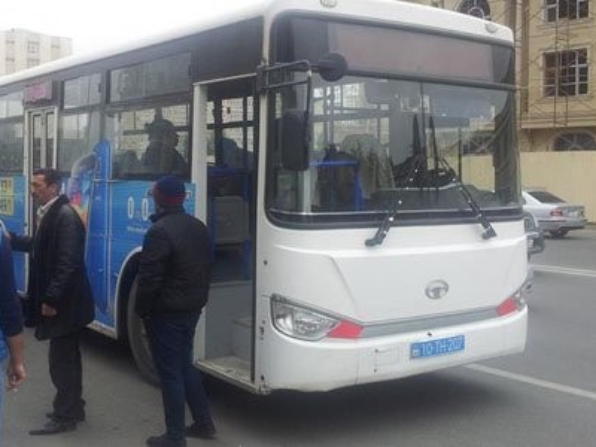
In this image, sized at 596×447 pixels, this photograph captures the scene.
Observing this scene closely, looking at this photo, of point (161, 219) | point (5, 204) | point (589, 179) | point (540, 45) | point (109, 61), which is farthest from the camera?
point (540, 45)

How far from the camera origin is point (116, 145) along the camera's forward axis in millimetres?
7522

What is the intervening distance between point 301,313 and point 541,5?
3434cm

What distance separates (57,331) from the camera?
225 inches

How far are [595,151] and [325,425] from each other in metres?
28.4

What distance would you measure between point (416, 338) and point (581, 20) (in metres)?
32.9

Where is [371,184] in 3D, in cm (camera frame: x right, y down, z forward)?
(50, -27, 578)

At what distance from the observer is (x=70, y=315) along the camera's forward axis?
5.71 metres

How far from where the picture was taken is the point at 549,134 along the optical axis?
36143mm

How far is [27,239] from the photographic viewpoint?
7049mm

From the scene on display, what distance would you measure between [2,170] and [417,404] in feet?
19.7

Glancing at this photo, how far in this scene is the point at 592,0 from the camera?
115 ft

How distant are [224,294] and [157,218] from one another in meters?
1.36

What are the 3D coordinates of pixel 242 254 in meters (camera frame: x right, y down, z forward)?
(-0.45, 0.25, 6.93)

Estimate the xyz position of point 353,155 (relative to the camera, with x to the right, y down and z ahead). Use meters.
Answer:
(0.37, -0.45, 5.71)

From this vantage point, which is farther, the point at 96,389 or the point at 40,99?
the point at 40,99

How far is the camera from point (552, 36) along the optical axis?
3634cm

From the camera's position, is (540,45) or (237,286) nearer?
(237,286)

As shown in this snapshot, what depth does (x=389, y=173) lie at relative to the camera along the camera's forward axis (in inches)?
231

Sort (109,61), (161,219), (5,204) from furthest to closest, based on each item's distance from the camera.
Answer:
(5,204) > (109,61) > (161,219)

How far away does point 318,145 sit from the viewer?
555 cm

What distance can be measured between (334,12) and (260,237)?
1.55 meters

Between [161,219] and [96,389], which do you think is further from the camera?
[96,389]
